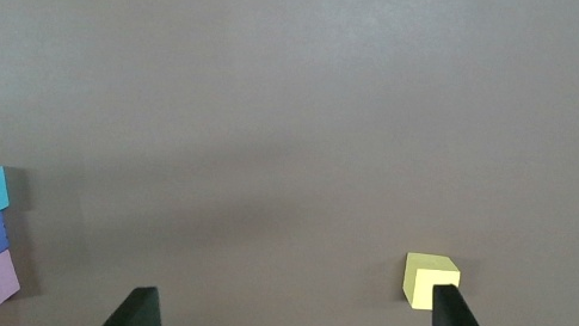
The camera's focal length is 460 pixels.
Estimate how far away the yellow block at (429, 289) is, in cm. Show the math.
Real size ≈ 7.6 cm
Endpoints: (427, 310), (434, 255)
Size in pixels = √((434 − 427)² + (310 − 255)²) = 55 px
Distance from the camera = focal length × real size ÷ size in pixels = 460 × 7.6 ÷ 55 = 63.6 cm
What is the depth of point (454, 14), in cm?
65.1
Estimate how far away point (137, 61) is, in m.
0.64
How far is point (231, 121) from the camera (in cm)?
65.5
